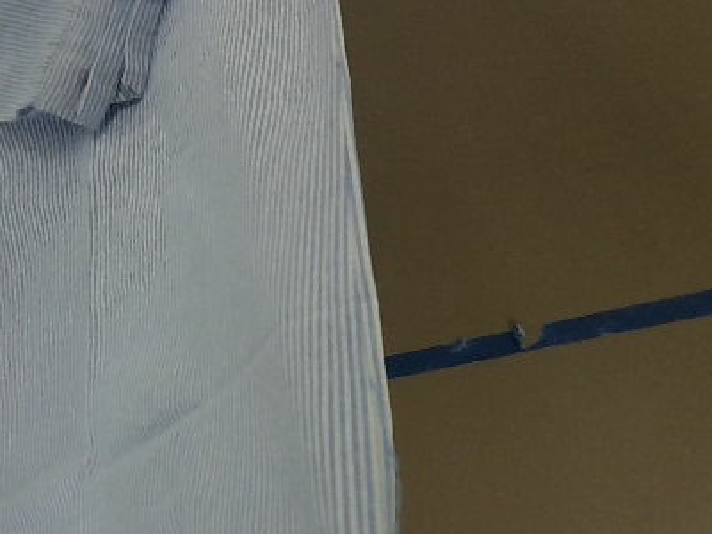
In three-dimensional space, how far apart are pixel (574, 394) and pixel (193, 419)? Use centimetres. Answer: 17.2
In three-dimensional space, how far apart are pixel (166, 517) and pixel (255, 365)? Use centimetres. Answer: 6.3
In three-dimensional space, how far apart are pixel (307, 340) and pixel (139, 15)? Use centimetres. Answer: 19.2
Depth estimate for pixel (166, 517), please. Use centimetres. Answer: 25.7
Report the depth value at pixel (193, 419). Use centimetres. Answer: 26.2
depth from camera for pixel (307, 340)
Use centimetres. Answer: 20.6
Camera-to-pixel (139, 15) range? Use centimetres. Answer: 33.1
